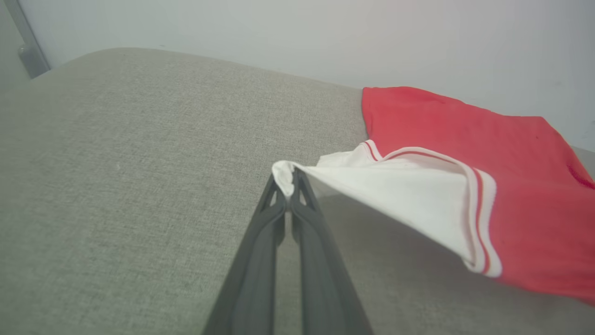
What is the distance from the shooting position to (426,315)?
13.6 cm

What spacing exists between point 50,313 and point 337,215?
0.17 metres

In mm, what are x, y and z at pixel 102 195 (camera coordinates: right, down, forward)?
(-135, 24, 155)

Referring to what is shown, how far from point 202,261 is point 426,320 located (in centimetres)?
14.1

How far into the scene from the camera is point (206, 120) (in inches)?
8.97

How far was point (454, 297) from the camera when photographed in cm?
14.6

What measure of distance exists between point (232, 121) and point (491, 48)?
55.5 cm

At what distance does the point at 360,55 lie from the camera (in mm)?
488

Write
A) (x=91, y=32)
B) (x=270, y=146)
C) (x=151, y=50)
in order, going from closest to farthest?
(x=270, y=146)
(x=151, y=50)
(x=91, y=32)

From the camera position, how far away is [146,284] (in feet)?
0.41

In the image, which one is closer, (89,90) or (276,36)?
(89,90)

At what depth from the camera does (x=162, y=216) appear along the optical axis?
152mm

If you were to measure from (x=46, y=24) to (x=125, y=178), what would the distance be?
2.134 ft

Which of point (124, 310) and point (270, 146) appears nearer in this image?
point (124, 310)

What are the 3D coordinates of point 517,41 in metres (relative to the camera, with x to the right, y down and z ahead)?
(0.456, -0.243, 0.439)

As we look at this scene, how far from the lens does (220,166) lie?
0.19 meters

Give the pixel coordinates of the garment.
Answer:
[520,186]

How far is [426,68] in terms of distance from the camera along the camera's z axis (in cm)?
49.3
